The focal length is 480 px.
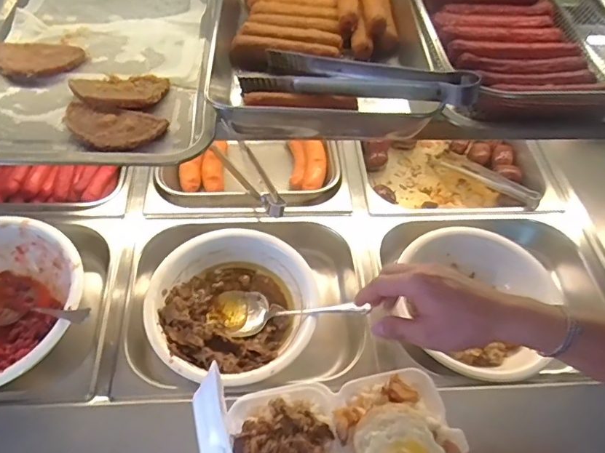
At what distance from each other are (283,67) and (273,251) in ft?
0.90

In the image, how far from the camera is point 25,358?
547mm

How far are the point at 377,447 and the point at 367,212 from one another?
1.165 feet

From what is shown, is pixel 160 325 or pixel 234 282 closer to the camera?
pixel 160 325

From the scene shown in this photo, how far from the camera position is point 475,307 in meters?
0.42

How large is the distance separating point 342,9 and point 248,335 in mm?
411

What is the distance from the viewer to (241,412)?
1.635ft

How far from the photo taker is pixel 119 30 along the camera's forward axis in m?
0.51

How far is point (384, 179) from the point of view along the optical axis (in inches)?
32.84

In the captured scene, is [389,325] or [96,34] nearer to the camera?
[389,325]

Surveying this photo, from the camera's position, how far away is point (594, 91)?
407mm

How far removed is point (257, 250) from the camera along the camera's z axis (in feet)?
2.23

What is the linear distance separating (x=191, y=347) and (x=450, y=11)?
494mm

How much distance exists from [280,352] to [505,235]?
37.6cm

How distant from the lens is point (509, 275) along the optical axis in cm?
68.1

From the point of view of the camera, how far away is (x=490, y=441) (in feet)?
1.75

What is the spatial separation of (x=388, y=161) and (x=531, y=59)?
1.328 ft

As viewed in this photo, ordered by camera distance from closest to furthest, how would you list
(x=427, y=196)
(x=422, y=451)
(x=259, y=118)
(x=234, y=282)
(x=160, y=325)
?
(x=259, y=118) → (x=422, y=451) → (x=160, y=325) → (x=234, y=282) → (x=427, y=196)

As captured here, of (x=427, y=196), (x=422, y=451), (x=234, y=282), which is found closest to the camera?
(x=422, y=451)

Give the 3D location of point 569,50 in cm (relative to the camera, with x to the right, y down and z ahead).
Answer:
(27.3, -18.0, 49.4)

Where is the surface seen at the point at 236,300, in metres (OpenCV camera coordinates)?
(-0.092, 0.103, 0.667)

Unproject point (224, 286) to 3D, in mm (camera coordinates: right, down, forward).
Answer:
(-110, 85, 676)

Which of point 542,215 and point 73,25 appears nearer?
point 73,25
